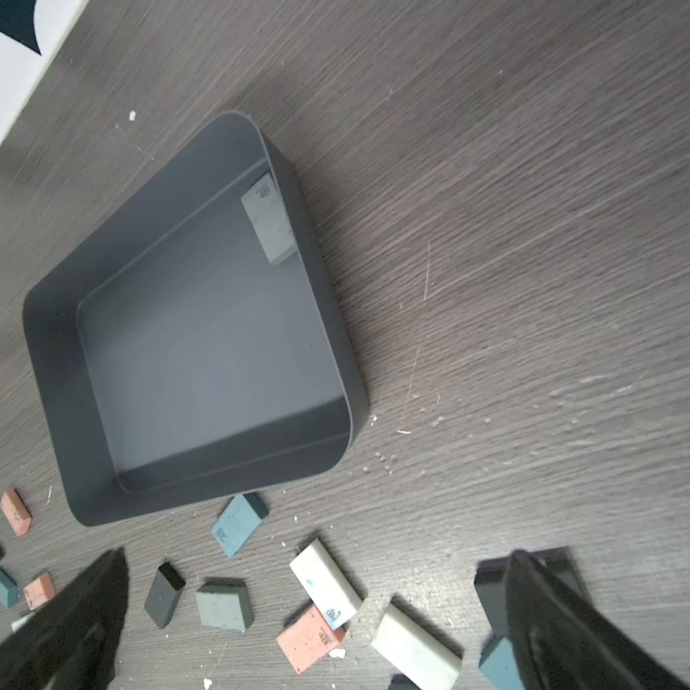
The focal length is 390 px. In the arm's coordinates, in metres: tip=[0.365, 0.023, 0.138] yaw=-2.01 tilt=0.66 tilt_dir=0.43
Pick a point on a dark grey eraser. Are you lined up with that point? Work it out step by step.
Dark grey eraser: pixel (167, 585)
Spot straight below the gripper: (450, 439)
Offset right in the picture ≈ -0.218 m
Offset up in the picture ≈ -0.142 m
Picture right, in the arm's axes = (cos(yaw), sin(yaw)) = (cos(-2.01), sin(-2.01)) = (-0.425, -0.905)
Picture up, in the arm's axes = (-sin(yaw), cos(yaw)) = (0.905, -0.425)
Move = offset right × picture right + offset up × picture up = -0.218 × (-0.425, -0.905) + (-0.142) × (0.905, -0.425) = (-0.036, 0.258) m
Goal = tip + move = (0.365, 0.023) + (-0.036, 0.258) = (0.329, 0.281) m
Distance to move = √((-0.036)² + 0.258²) = 0.260 m
Lined up (within 0.02 m)? 0.260 ≥ 0.02, so no
